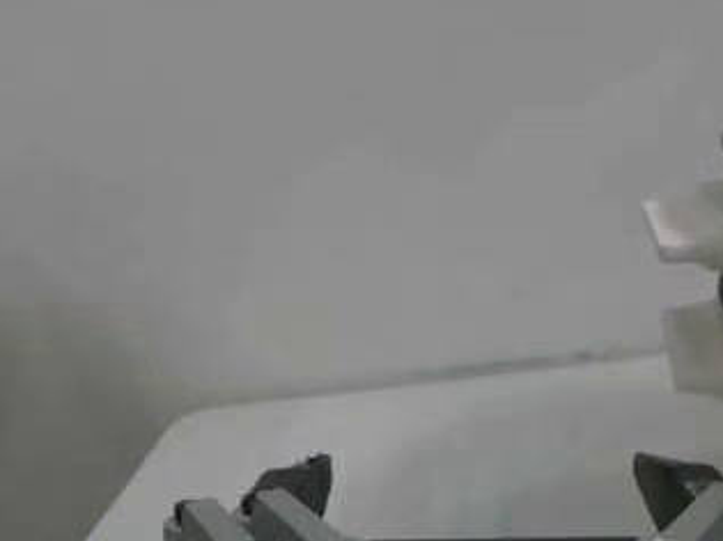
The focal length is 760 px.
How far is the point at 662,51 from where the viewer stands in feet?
1.81

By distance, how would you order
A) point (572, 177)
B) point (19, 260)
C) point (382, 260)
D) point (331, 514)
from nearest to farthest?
point (331, 514) < point (572, 177) < point (382, 260) < point (19, 260)

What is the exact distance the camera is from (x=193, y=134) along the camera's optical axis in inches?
24.56

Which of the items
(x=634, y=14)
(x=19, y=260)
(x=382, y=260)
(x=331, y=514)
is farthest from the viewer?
(x=19, y=260)

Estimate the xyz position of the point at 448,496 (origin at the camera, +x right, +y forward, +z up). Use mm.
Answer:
(57, 483, -147)

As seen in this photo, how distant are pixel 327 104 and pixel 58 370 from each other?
34.6 cm

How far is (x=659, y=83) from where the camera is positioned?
55.9cm

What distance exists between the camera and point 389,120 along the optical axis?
0.60 meters

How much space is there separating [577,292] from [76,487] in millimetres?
505

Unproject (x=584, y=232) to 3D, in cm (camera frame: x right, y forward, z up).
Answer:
(18.3, 60.3, 3.1)

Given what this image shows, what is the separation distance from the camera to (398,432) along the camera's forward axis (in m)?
0.58

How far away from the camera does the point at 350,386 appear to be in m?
0.67

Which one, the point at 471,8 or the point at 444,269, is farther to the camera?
the point at 444,269

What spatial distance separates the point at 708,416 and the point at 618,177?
197 millimetres

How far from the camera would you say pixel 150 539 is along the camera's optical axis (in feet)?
1.65

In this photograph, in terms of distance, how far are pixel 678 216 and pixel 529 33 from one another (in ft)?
1.00

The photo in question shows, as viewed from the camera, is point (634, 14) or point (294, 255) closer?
point (634, 14)

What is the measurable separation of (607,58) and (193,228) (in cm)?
36.0

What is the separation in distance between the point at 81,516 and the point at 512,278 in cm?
47.8

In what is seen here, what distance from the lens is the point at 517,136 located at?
58.8cm

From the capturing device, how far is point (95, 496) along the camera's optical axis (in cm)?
74.6

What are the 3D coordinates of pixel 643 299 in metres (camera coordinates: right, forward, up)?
(0.238, 0.612, -0.024)

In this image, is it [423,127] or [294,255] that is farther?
[294,255]
